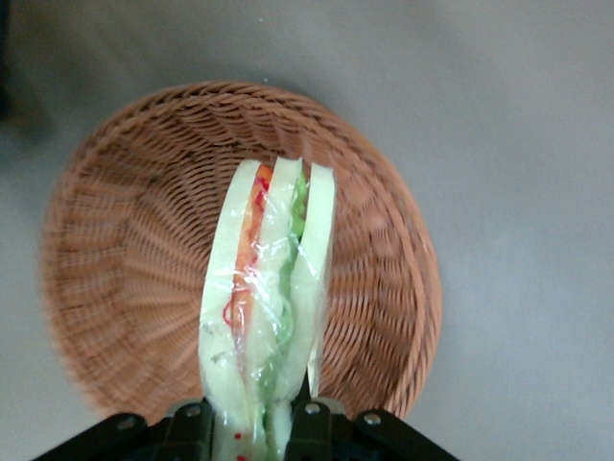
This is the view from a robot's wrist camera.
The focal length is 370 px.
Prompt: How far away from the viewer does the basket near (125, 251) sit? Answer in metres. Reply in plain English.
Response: The camera's distance to the basket near (125, 251) comes out to 0.313 m.

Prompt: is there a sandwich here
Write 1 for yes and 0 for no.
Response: 1

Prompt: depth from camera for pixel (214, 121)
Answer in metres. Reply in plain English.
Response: In camera coordinates, pixel (214, 121) has a depth of 0.261 m.

